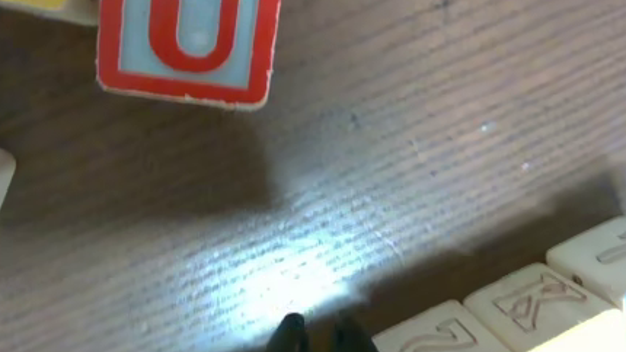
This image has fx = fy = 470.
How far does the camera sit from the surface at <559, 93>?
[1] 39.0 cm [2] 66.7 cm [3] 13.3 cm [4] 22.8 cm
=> [3]
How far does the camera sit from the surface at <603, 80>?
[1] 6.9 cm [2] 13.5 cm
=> [2]
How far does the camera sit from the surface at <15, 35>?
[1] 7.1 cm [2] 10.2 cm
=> [2]
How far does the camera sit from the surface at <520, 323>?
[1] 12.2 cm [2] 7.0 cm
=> [1]
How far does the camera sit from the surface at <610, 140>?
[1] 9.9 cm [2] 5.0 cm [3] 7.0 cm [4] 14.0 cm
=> [4]
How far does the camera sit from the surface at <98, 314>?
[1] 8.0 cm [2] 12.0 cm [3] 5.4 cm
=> [2]
